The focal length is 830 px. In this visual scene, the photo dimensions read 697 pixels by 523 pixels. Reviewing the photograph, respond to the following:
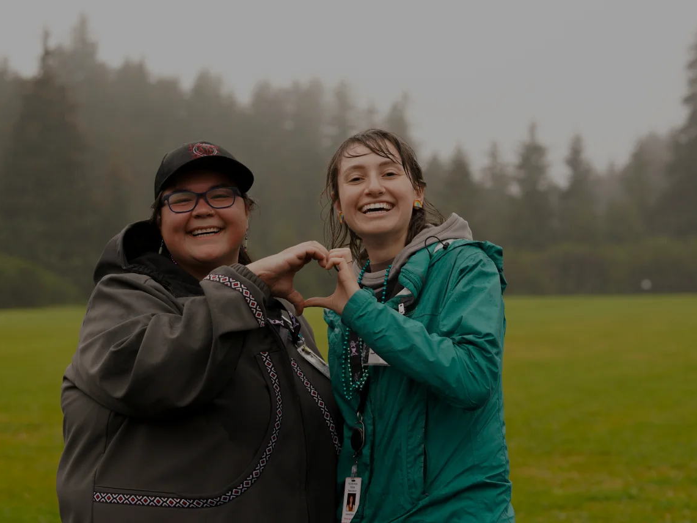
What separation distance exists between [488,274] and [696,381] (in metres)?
15.9

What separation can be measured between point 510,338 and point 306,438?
2513cm

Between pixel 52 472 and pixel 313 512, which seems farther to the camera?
pixel 52 472

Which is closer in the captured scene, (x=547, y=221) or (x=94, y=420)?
(x=94, y=420)

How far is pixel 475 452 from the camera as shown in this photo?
8.83 ft

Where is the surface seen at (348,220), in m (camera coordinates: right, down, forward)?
(0.00, -0.15, 3.07)

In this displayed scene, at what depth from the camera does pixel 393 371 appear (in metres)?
2.82

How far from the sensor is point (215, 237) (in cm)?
315

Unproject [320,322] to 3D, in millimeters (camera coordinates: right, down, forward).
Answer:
(-964, 2100, 28406)

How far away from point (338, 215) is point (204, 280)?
0.78m

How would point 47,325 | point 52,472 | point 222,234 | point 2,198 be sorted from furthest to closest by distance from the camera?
point 2,198 → point 47,325 → point 52,472 → point 222,234

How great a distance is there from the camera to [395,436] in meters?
2.75

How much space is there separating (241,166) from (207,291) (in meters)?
0.69

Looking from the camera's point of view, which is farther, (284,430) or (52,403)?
(52,403)

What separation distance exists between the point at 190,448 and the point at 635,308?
132 feet

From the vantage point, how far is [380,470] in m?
2.77

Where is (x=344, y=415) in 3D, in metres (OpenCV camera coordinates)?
(-0.01, 0.56, 3.00)

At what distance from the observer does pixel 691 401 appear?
47.7ft

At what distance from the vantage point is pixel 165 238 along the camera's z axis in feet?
10.3

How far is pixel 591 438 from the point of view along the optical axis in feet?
37.6

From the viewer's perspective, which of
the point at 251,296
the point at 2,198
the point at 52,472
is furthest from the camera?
the point at 2,198

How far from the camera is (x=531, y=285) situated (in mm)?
72332

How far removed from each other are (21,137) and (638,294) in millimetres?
52222
